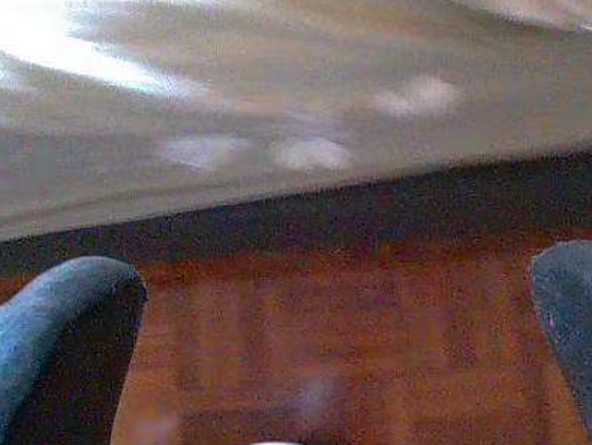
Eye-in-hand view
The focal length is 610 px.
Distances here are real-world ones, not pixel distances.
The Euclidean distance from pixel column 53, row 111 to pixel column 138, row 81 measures 57 mm.
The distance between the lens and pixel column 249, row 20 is 296 mm.
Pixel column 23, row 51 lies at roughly 315 mm from the camera.
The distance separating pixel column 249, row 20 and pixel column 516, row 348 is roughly 505 mm.
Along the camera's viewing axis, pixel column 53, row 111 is 347 mm out.
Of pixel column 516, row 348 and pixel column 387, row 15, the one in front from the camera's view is pixel column 387, row 15.
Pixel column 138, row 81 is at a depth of 327 mm.
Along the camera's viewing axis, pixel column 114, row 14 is 301 mm out.
